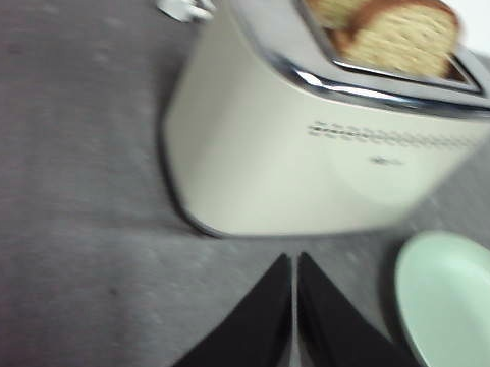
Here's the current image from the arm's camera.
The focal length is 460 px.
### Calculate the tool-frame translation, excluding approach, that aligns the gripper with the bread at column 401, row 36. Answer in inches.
In the gripper's frame, pointing the fingers straight at the bread at column 401, row 36 calls for a shift of 3.0 in to the right and 1.4 in up.

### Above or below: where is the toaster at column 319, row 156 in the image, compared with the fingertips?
In the image, the toaster at column 319, row 156 is above the fingertips.

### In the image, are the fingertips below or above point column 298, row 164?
The fingertips appear below point column 298, row 164 in the image.

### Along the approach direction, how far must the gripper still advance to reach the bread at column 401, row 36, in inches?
I'd say 9.4 in.

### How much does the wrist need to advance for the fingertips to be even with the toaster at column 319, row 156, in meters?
Around 0.197 m forward.

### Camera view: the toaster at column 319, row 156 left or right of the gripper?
Right.

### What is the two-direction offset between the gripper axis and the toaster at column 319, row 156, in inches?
Shift 0.6 in to the right and 1.7 in down.

